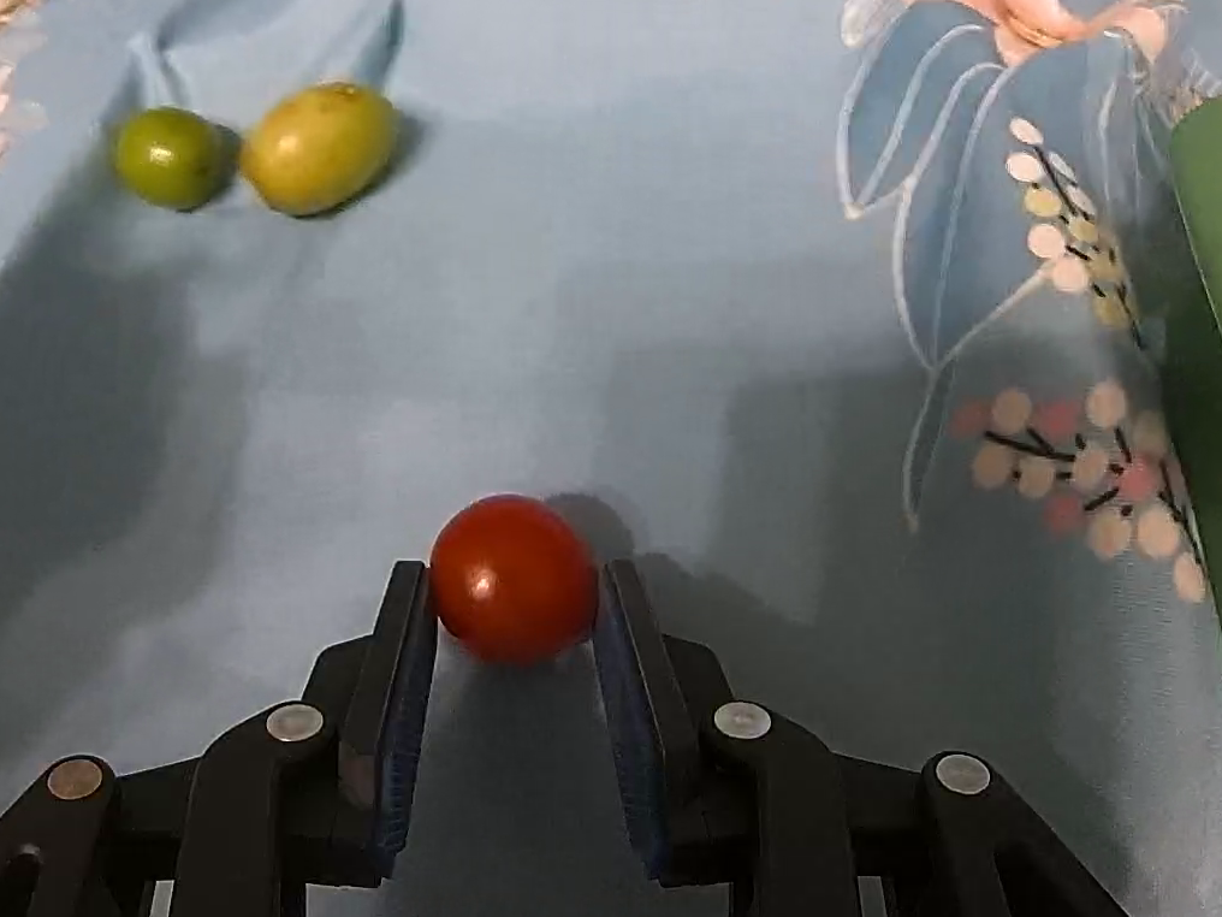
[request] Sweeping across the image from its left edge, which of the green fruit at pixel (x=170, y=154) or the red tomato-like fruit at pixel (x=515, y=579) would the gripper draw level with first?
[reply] the green fruit
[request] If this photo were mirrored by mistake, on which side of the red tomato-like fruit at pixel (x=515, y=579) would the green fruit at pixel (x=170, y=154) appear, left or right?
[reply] right
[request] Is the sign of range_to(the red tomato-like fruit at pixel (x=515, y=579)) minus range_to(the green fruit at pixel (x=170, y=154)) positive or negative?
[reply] negative
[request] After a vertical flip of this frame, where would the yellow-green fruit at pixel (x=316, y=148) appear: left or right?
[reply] left
